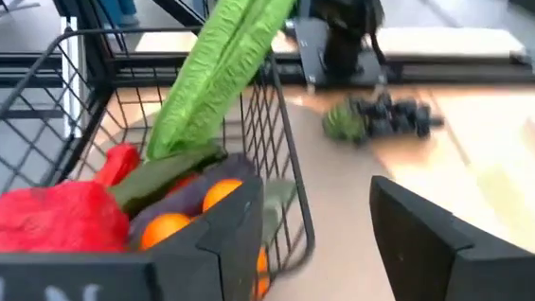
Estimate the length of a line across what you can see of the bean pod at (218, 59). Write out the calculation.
Physical span ≈ 6.4 cm
Edge pixels: (194, 45), (251, 79)
Apparent span = sqrt((251 - 194)^2 + (79 - 45)^2) = 66 px
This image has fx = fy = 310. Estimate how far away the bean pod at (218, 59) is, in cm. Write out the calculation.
Distance = focal length * physical span / apparent span = 310 * 6.4 / 66 = 30.1 cm
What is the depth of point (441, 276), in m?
0.065
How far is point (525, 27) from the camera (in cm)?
268.5
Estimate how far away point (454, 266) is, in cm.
6.0
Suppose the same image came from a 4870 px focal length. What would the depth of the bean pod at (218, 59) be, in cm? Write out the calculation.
Distance = focal length * physical span / apparent span = 4870 * 6.4 / 66 = 472.2 cm
